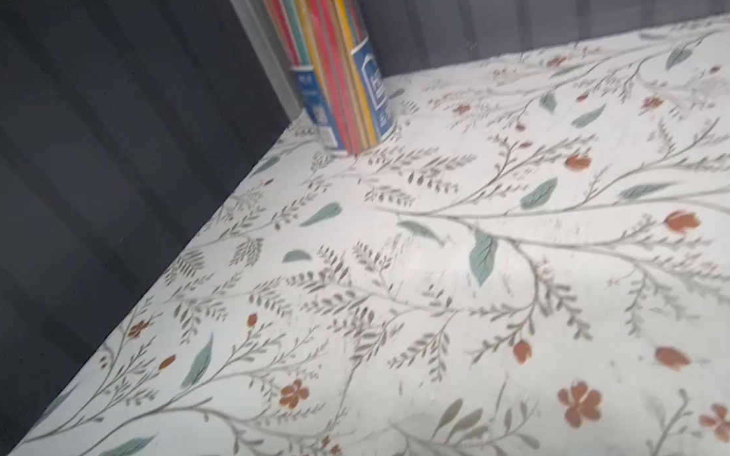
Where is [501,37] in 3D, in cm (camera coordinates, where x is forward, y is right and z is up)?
(44.9, 14.4, 18.7)

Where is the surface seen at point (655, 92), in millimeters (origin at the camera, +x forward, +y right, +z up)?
(281, 201, 88)

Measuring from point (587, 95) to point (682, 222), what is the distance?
0.466 feet

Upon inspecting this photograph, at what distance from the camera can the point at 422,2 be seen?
1.508 ft

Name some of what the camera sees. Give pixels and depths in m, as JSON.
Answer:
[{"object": "pencil tube", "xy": [313, 5], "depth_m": 0.312}]

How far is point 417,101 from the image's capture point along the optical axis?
40.6 centimetres

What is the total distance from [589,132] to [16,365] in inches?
15.75

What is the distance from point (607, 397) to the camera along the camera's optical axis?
15.5cm

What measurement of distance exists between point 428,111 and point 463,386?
0.840 feet

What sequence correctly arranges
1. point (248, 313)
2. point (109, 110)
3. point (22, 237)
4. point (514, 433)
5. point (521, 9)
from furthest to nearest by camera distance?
point (521, 9) → point (109, 110) → point (22, 237) → point (248, 313) → point (514, 433)

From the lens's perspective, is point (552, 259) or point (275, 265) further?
point (275, 265)

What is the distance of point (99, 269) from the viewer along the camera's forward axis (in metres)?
0.370

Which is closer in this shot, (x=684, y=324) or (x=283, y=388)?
(x=684, y=324)

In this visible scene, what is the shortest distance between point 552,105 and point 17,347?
15.63 inches

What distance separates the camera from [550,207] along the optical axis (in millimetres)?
240

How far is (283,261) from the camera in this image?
299 mm

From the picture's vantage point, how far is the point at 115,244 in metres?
0.380

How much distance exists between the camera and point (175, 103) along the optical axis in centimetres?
43.1
